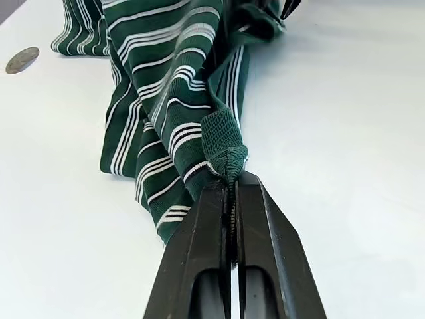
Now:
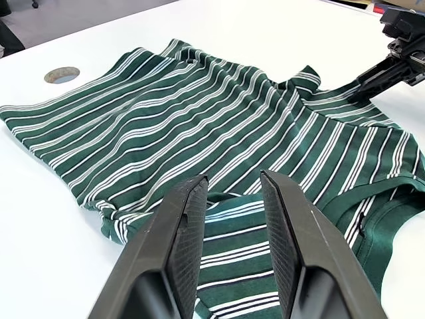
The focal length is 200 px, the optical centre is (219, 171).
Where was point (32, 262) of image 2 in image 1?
[101, 255]
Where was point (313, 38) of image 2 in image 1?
out of view
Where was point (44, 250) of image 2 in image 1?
[108, 238]
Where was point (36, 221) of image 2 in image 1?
[85, 216]
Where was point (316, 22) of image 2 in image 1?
out of view
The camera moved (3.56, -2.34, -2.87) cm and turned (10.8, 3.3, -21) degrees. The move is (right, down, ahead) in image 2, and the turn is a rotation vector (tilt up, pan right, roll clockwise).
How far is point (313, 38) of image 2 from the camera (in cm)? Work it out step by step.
Same point in image 1: out of view, so can't triangulate
Depth ≈ 44.6 cm
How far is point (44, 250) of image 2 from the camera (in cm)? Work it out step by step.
Same point in image 1: (108, 238)
Lens distortion: small
Without the rotation = (108, 238) rotated by (-10.8, -3.3, 21) degrees = (59, 233)
Disparity in y = 233 - 250 = -17 px
Pixels from centre = 233 - 171 = 62 px
Depth = (focal length × move down - pixels from centre × move ahead) / disparity = (200 × (-2.34) - 62 × (-2.87)) / (-17) = (-468 - (-177.94)) / (-17) = -290.06 / (-17) = 17.1 cm
